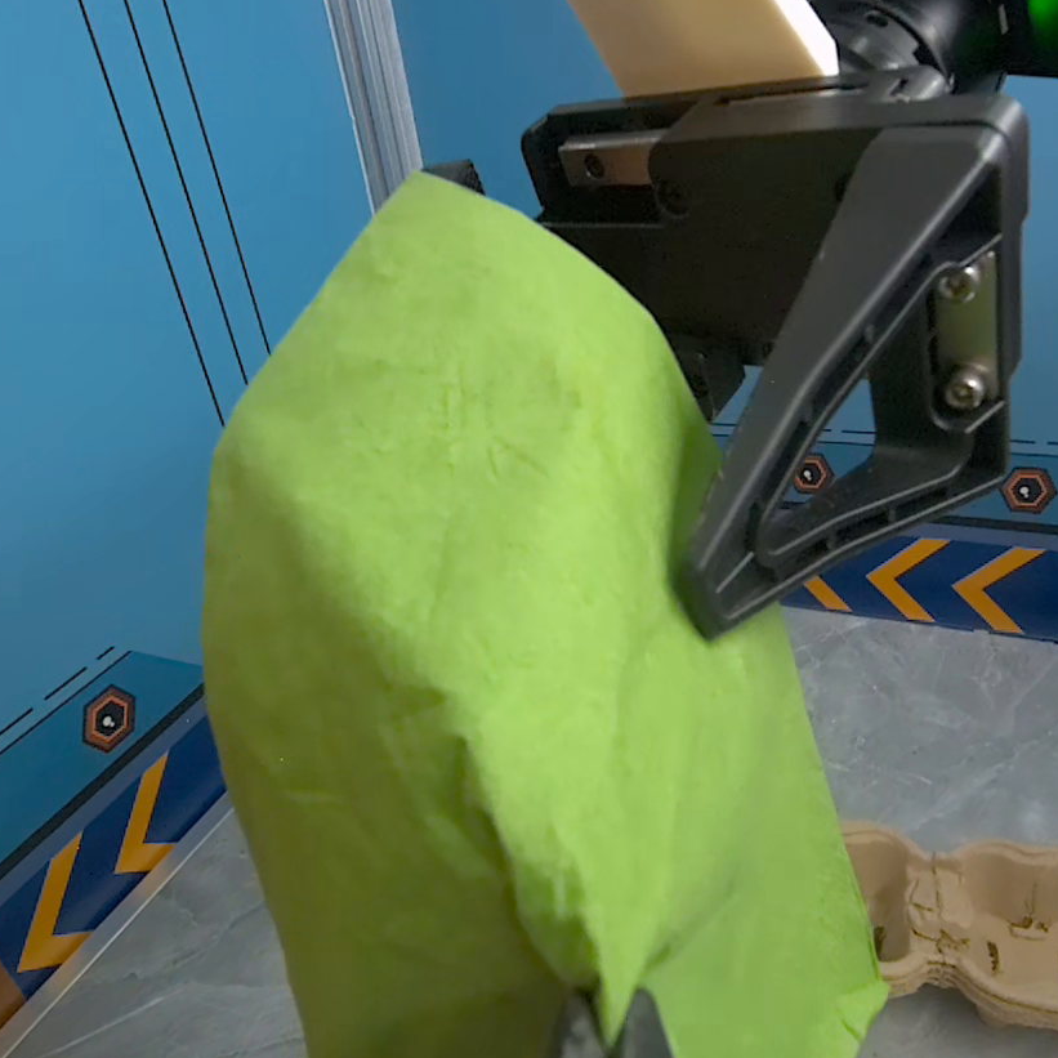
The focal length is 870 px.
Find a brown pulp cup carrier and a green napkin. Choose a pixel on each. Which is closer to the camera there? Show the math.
Brown pulp cup carrier: pixel (1005, 923), depth ≈ 52.8 cm
Green napkin: pixel (532, 794), depth ≈ 8.9 cm
Comparison: 8.9 < 52.8
Closer to the camera: green napkin
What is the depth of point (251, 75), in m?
0.721
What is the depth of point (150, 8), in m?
0.630
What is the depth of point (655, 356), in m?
0.133
